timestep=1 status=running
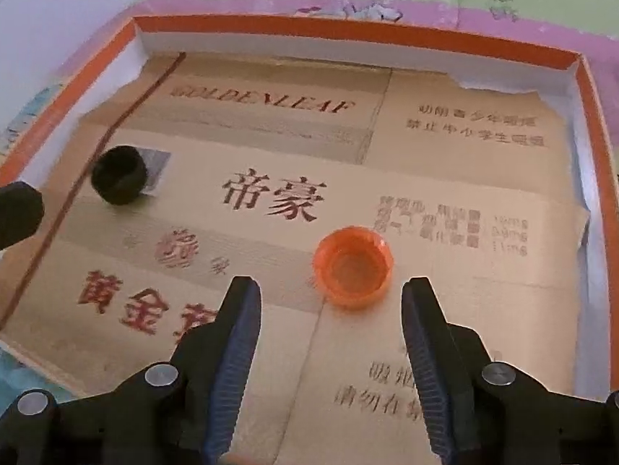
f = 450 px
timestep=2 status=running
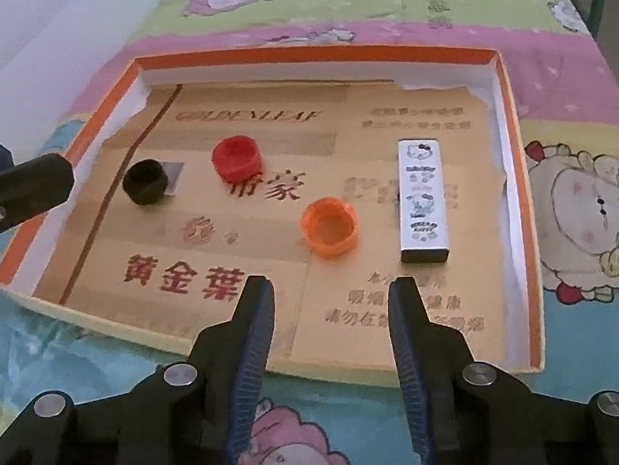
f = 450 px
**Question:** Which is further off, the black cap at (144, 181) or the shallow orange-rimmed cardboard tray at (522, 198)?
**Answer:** black cap

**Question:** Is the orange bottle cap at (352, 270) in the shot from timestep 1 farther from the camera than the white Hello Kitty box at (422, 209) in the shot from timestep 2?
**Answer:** Nope

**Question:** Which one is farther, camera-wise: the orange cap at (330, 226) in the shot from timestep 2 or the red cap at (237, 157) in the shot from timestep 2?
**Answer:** red cap

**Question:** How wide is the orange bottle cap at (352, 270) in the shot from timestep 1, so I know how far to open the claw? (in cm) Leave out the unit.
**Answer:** 3.0

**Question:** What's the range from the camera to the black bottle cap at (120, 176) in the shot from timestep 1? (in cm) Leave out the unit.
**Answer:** 20.4

